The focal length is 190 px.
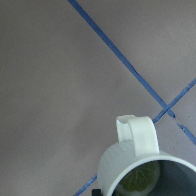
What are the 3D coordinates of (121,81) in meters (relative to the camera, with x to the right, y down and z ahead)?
(0.044, -0.031, 0.350)

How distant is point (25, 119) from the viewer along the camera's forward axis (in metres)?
0.329

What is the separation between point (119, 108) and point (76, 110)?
0.082 m

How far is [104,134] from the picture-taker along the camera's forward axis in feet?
1.193

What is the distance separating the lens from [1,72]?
1.007ft

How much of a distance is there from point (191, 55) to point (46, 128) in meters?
0.303

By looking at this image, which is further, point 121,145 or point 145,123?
point 121,145

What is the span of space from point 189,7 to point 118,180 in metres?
0.339

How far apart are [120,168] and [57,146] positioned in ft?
0.728

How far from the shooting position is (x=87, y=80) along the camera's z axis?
1.105 feet

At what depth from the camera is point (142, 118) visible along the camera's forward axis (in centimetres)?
17.5

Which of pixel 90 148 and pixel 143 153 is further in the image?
pixel 90 148

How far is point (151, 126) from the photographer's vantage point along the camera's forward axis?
16.7cm

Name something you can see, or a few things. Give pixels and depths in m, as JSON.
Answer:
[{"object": "cup", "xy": [120, 163], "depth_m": 0.159}, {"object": "lemon slice", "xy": [139, 180], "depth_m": 0.203}]

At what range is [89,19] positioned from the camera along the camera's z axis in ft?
1.044

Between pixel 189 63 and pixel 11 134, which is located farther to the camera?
pixel 189 63

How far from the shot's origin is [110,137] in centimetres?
36.7

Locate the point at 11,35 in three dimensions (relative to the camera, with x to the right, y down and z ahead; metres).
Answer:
(-0.139, -0.100, 0.300)
